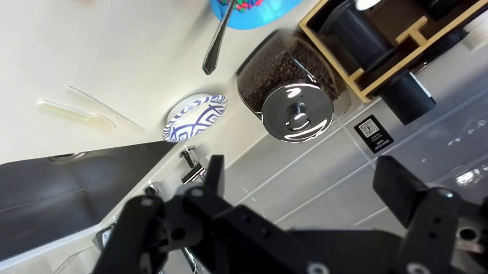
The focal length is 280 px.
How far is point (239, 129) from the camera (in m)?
0.795
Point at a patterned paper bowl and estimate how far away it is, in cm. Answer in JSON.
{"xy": [199, 110], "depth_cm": 51.8}
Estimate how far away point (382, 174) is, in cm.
15.2
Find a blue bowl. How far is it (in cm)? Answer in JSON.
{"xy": [261, 14], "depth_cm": 35.2}
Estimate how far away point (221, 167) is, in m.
0.140
